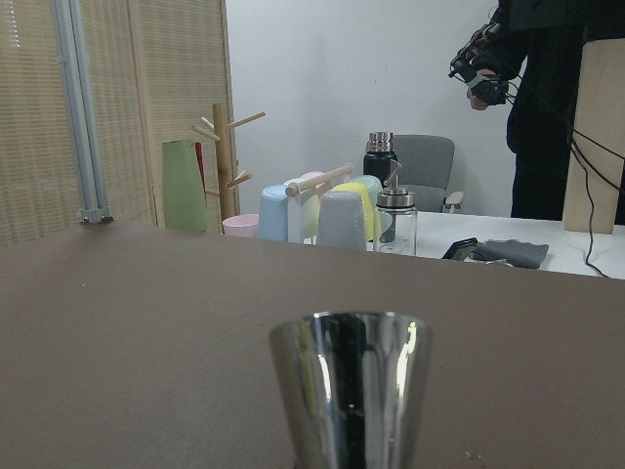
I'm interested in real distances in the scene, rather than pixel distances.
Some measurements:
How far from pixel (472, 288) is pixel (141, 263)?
~38cm
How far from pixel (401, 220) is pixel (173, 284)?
~30cm
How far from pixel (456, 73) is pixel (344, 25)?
~137cm
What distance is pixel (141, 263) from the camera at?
~55cm
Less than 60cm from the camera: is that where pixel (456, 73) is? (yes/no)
No
